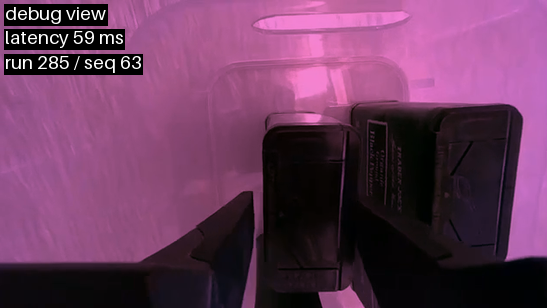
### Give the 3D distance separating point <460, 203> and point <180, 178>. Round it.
0.15 m.

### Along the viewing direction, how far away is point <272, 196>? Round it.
0.09 m.

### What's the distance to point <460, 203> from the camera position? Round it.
0.09 m.

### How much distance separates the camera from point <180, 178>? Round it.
0.18 m.

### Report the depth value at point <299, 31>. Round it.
0.16 m.

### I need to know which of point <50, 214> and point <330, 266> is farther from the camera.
Point <50, 214>.

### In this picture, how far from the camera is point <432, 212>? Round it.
0.09 m.

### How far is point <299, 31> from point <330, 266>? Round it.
0.13 m.

